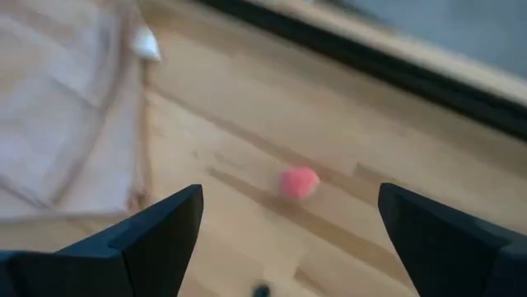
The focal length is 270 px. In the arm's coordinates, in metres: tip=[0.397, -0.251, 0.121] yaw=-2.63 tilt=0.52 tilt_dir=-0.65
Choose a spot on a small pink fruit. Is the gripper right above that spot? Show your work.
Small pink fruit: at (298, 181)
Spot straight below the gripper: (314, 188)
Offset right in the picture ≈ -0.013 m
Offset up in the picture ≈ 0.006 m
Picture right, in the arm's axes = (cos(yaw), sin(yaw)) = (cos(-2.63), sin(-2.63)) = (-0.872, -0.490)
Picture up, in the arm's axes = (-sin(yaw), cos(yaw)) = (0.490, -0.872)
Move = offset right × picture right + offset up × picture up = -0.013 × (-0.872, -0.490) + 0.006 × (0.490, -0.872) = (0.014, 0.001) m
Goal = tip + move = (0.397, -0.251) + (0.014, 0.001) = (0.411, -0.250) m
Length of the move = √(0.014² + 0.001²) = 0.014 m
Lined up (within 0.02 m)? 0.014 < 0.02, so yes
